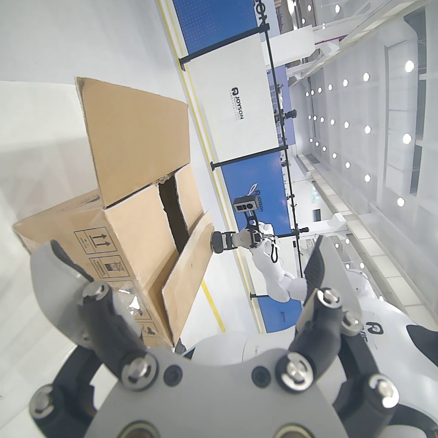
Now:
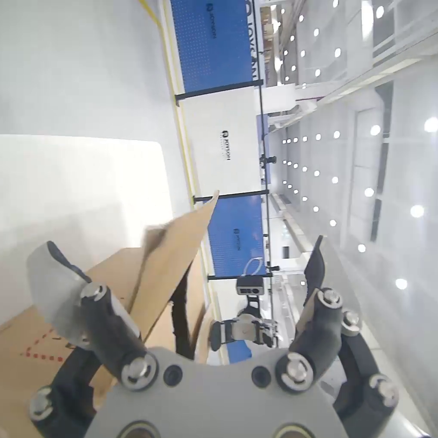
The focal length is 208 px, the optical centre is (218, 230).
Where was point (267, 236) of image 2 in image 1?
[292, 197]
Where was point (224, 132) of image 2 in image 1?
[234, 90]
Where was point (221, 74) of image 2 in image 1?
[226, 28]
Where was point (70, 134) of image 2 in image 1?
hidden
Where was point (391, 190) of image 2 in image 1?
[432, 134]
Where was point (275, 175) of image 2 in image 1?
[300, 133]
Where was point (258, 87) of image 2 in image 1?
[266, 34]
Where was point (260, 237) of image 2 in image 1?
[284, 199]
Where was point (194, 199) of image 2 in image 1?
[212, 165]
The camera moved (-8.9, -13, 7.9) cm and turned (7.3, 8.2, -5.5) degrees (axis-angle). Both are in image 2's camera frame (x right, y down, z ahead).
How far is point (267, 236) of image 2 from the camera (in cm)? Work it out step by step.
Same point in image 1: (292, 197)
Lens distortion: small
Without the rotation = (292, 197) rotated by (-7.3, -8.2, 5.5) degrees = (261, 230)
Disparity in x = 261 - 267 = -6 px, too small to triangulate
Depth by eye ≈ 338.4 cm
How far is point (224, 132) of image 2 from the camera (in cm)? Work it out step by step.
Same point in image 1: (234, 90)
Lens distortion: small
Without the rotation = (234, 90) rotated by (-7.3, -8.2, 5.5) degrees = (215, 127)
Disparity in x = 215 - 224 = -9 px, too small to triangulate
Depth by eye ≈ 273.9 cm
